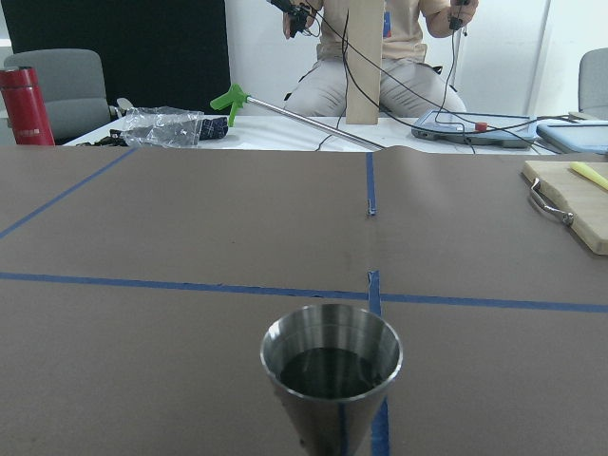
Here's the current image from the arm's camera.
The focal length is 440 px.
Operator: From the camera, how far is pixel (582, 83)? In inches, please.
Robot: 77.5 in
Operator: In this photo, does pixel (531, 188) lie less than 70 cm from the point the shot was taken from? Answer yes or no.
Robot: yes
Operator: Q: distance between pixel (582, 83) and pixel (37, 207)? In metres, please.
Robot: 2.215 m
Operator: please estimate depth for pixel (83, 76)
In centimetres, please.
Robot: 229.9 cm
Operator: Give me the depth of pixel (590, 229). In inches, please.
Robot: 17.1 in
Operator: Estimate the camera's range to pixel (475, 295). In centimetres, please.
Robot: 36.7 cm
